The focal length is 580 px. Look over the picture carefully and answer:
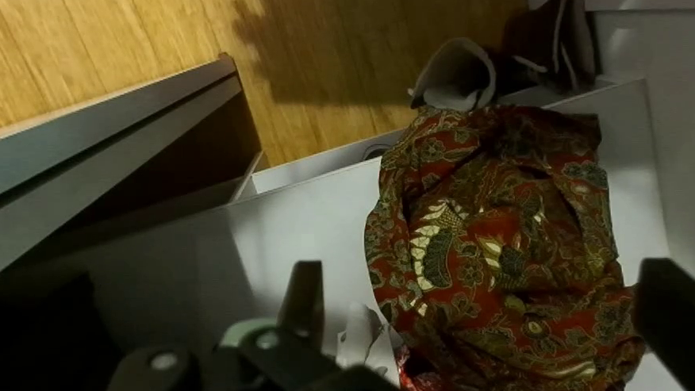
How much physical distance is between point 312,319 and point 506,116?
757 mm

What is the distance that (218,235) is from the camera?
945mm

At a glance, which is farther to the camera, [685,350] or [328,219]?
[328,219]

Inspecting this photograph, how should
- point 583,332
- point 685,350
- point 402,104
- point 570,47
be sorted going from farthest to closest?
point 402,104
point 570,47
point 583,332
point 685,350

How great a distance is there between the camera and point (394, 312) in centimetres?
78.3

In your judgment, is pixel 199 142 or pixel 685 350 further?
pixel 199 142

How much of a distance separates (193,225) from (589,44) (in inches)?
26.52

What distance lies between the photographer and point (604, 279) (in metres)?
0.741

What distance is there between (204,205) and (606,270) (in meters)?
0.613

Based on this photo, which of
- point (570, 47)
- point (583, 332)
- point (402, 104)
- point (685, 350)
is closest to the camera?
point (685, 350)

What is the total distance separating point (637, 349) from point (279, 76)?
2.562ft

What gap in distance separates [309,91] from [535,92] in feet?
1.442

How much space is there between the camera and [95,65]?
1.135 m

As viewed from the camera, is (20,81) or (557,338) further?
(20,81)

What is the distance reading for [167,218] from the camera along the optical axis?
954 millimetres

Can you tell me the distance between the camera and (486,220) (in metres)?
0.787

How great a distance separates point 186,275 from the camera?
3.168 ft

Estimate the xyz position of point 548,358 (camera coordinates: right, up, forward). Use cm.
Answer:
(24.4, -19.8, 69.0)

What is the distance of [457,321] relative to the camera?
73.5 cm

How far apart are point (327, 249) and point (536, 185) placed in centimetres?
34.9

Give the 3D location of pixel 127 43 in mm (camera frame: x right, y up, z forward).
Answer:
(-413, 285, 1122)

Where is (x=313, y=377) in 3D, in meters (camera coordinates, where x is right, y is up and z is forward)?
(-0.006, -0.033, 0.103)

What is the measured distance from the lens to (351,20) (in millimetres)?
1109
